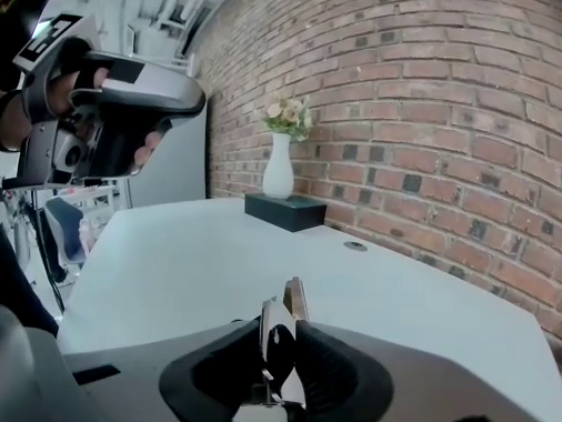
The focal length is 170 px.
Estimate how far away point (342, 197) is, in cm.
49.2
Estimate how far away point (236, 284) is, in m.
0.242
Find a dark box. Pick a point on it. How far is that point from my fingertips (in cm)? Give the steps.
Where the fingertips would meet: at (268, 316), depth ~ 10.7 cm
Dark box: at (293, 213), depth ~ 44.5 cm
Forward = object depth - fingertip depth = 44.5 - 10.7 = 33.8 cm
Right of the fingertips ~ 4.7 cm
Down from the fingertips ~ -11.6 cm
Distance = sqrt(forward**2 + right**2 + down**2) = sqrt(33.8**2 + 4.7**2 + (-11.6)**2) = 36.0 cm
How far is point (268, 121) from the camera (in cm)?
43.8
